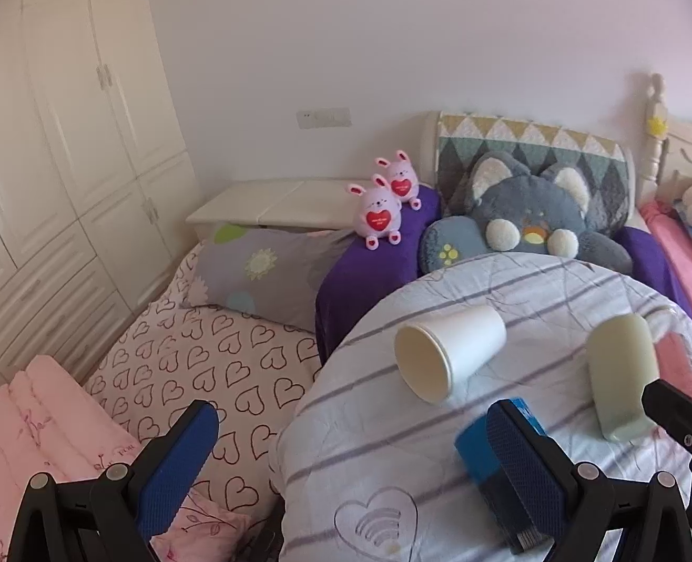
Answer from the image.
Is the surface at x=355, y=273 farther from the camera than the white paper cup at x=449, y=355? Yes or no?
Yes
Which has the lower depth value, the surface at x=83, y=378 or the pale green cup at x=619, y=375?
The pale green cup at x=619, y=375
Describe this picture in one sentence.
A two-fingered gripper reaches over a cloth-covered surface holding a white cup, a pale green cylindrical object and a blue and black item, in a bedroom with plush toys, bedding and white cupboards.
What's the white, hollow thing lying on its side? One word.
Cup
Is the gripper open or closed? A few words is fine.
Open, fingers wide apart
